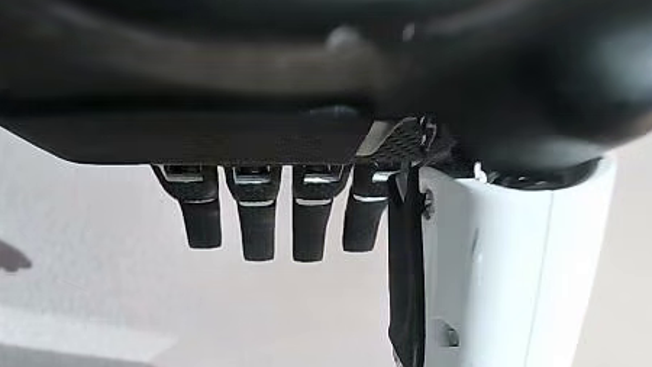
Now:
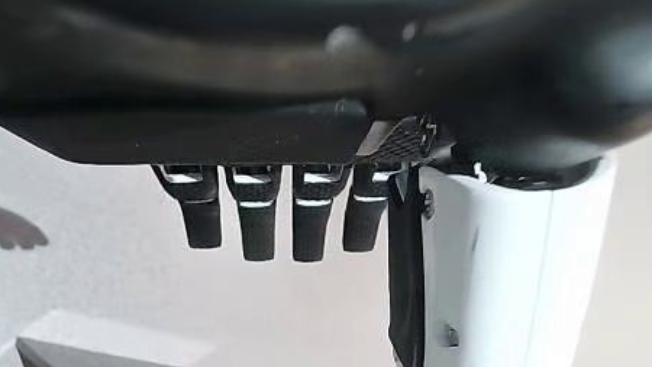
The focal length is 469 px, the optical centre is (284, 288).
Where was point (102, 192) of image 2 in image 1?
[34, 181]
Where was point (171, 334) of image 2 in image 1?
[123, 326]
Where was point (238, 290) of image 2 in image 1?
[193, 278]
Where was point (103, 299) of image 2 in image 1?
[45, 293]
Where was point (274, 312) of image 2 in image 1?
[234, 299]
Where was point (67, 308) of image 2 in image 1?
[5, 304]
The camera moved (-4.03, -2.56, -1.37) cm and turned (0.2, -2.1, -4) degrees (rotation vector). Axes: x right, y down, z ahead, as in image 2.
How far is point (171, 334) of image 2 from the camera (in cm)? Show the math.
Match in image 1: (123, 326)
Lens distortion: small
Corrected for the turn = (123, 326) rotated by (-0.2, 2.1, 4) degrees = (140, 317)
Parallax in x = 140 - 171 = -31 px
Pixels from centre = 140 - 284 = -144 px
Depth = (focal length * move right - pixels from centre * move ahead) / parallax = (469 * (-4.03) - (-144) * (-1.37)) / (-31) = (-1890.07 - 197.28) / (-31) = -2087.35 / (-31) = 67.3 cm
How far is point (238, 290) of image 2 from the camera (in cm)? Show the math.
Match in image 1: (193, 278)
Lens distortion: small
Corrected for the turn = (193, 278) rotated by (-0.2, 2.1, 4) degrees = (212, 274)
Parallax in x = 212 - 238 = -26 px
Pixels from centre = 212 - 284 = -72 px
Depth = (focal length * move right - pixels from centre * move ahead) / parallax = (469 * (-4.03) - (-72) * (-1.37)) / (-26) = (-1890.07 - 98.64) / (-26) = -1988.71 / (-26) = 76.5 cm
